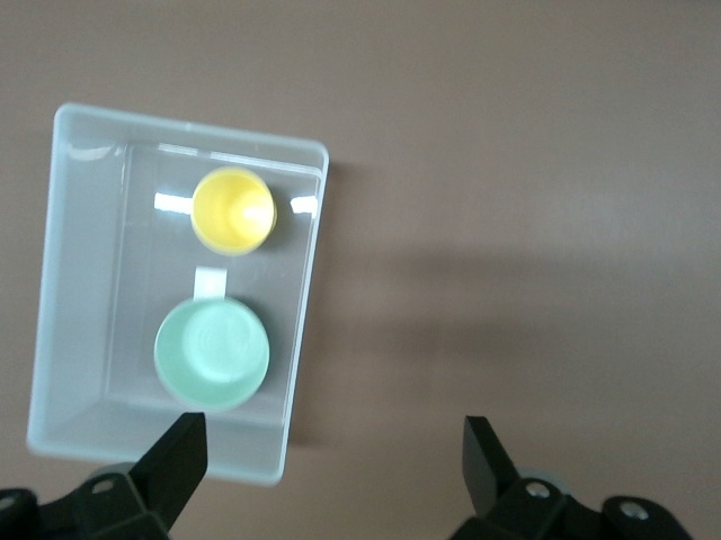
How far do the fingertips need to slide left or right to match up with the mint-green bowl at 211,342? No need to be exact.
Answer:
left by 17 centimeters
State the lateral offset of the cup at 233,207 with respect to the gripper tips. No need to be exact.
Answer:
left by 13 centimeters
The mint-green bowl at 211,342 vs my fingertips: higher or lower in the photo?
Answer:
higher
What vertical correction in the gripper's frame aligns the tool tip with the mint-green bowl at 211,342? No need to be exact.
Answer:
down by 5 centimeters
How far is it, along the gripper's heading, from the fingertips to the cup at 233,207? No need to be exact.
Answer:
31 centimeters
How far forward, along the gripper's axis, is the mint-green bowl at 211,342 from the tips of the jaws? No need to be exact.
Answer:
33 centimeters
